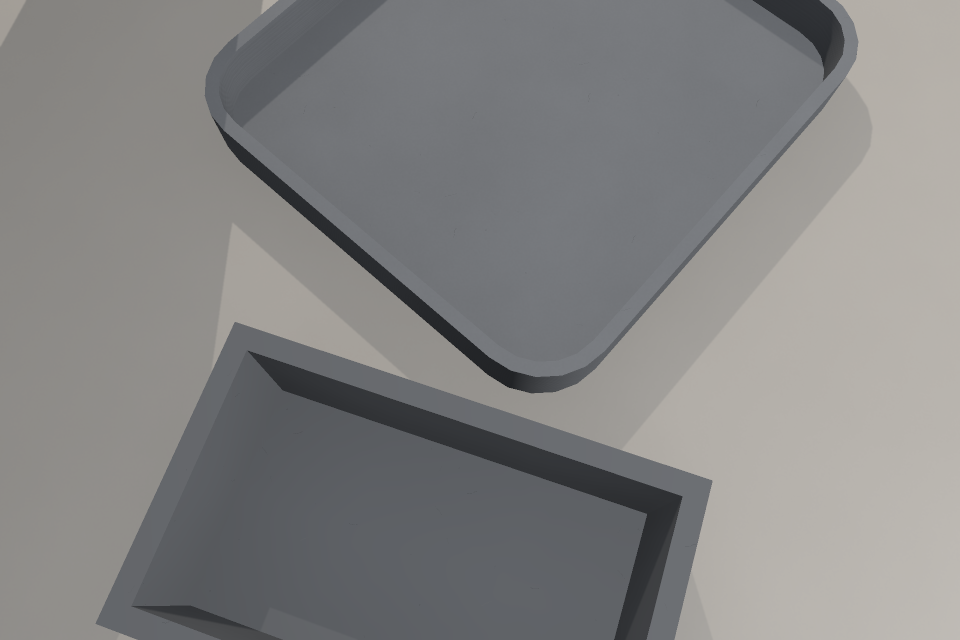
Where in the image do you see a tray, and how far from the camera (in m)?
(525, 149), 0.306 m

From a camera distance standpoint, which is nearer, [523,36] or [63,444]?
[63,444]

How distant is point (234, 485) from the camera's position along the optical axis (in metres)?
0.257

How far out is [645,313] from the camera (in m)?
0.289

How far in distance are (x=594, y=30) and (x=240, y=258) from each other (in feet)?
0.538

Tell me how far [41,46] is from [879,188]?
1.080 feet

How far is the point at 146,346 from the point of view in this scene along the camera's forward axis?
0.283m

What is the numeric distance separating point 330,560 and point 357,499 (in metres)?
0.020

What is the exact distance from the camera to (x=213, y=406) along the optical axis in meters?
0.226

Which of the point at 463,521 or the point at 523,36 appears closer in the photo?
the point at 463,521

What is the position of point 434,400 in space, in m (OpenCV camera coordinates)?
(-0.013, 0.022, 0.227)

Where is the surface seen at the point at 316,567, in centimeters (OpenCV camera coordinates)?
(-5.1, 7.8, 25.6)

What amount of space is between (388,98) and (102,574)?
19.4 centimetres

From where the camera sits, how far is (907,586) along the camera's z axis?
25.9 cm

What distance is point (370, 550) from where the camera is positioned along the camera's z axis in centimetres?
25.8

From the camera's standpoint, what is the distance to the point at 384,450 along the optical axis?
269 mm

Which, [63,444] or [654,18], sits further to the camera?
[654,18]

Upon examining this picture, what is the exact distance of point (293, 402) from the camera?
0.274 meters
